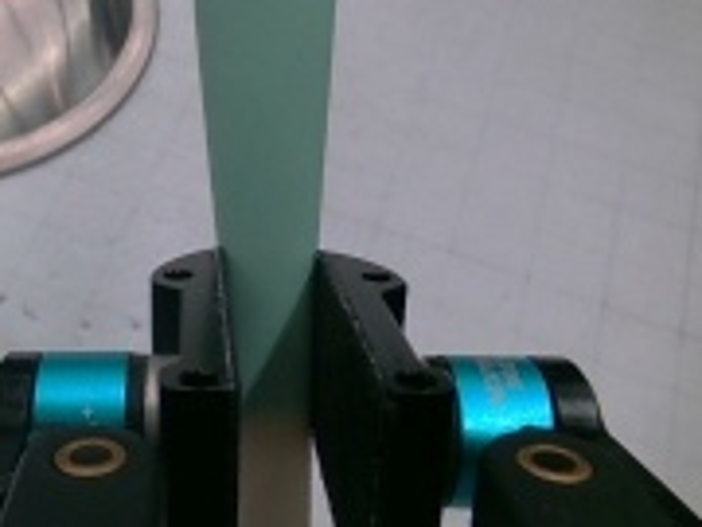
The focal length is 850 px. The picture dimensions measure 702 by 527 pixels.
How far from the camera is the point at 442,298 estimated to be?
0.860 feet

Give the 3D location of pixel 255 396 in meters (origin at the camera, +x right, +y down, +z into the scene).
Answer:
(-0.011, 0.014, 0.091)

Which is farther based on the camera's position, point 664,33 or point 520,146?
point 664,33

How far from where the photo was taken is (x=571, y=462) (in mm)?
73

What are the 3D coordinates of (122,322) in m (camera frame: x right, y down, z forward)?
(-0.065, 0.017, 0.233)

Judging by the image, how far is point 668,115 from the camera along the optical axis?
323mm

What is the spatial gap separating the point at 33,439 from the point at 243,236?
0.031 metres

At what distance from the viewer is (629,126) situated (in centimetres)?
31.6

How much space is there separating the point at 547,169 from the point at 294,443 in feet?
0.729

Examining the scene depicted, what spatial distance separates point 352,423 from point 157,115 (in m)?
0.213

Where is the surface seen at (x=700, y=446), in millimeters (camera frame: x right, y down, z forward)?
(95, 51, 256)

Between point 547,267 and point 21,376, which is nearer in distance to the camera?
point 21,376

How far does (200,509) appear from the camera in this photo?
0.242 feet

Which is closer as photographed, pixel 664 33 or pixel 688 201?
pixel 688 201

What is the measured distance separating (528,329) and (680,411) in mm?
47

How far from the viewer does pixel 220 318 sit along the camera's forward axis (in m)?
0.082

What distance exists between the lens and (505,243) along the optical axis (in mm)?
278

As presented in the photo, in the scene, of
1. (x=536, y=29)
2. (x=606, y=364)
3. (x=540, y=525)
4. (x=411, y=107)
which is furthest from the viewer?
(x=536, y=29)

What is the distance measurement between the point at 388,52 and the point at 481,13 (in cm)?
4.4

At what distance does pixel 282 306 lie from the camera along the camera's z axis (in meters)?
0.090

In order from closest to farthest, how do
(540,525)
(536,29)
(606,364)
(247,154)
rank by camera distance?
(540,525) → (247,154) → (606,364) → (536,29)

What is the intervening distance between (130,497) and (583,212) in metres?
0.249

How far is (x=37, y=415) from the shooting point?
0.072 m
